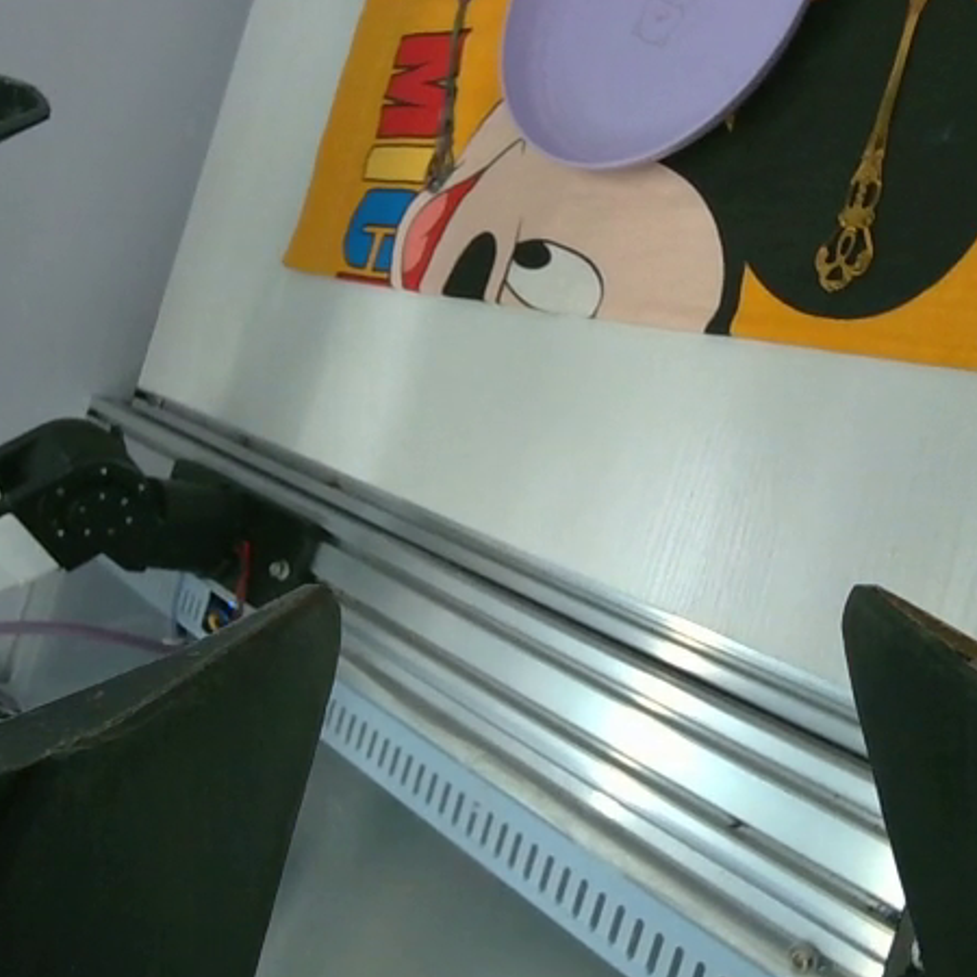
Looking down the gripper's axis, the fingertips are behind the plate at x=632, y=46 by 40 cm.
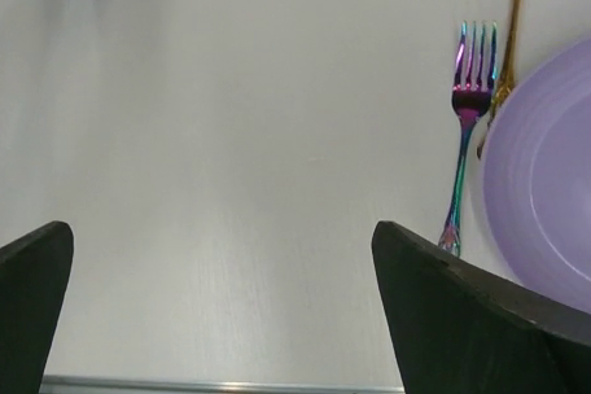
Looking down the gripper's axis, the fingertips are behind the plate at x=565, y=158 by 13 cm.
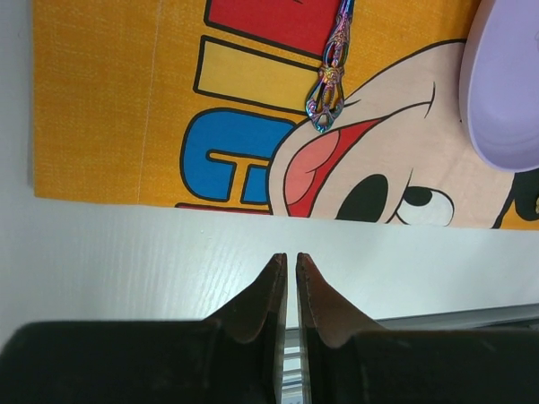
Looking down the gripper's axis, the fingertips are behind the plate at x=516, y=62 by 16 cm.
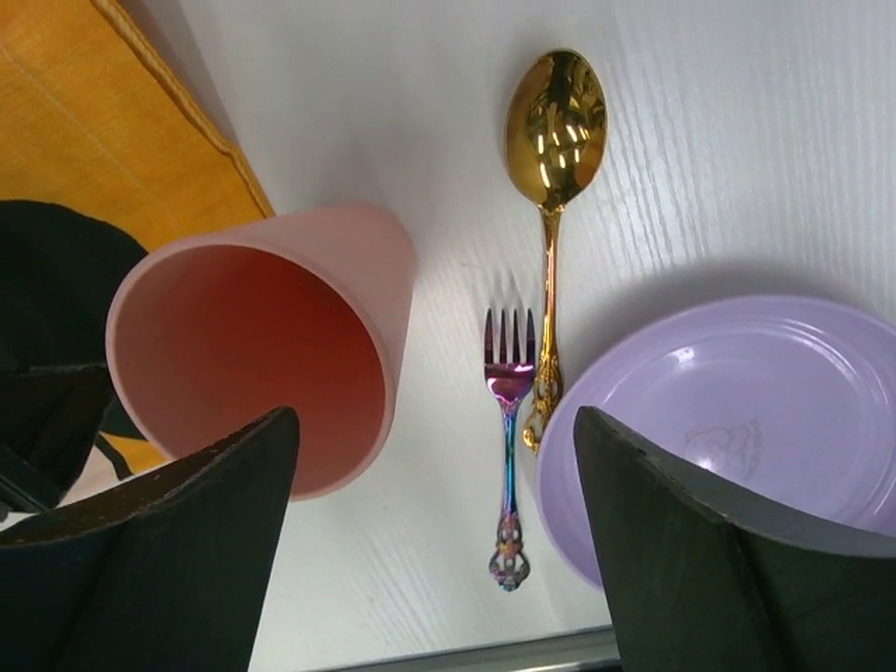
Looking down the gripper's axis, the fingertips are behind the plate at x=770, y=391 by 8 cm.
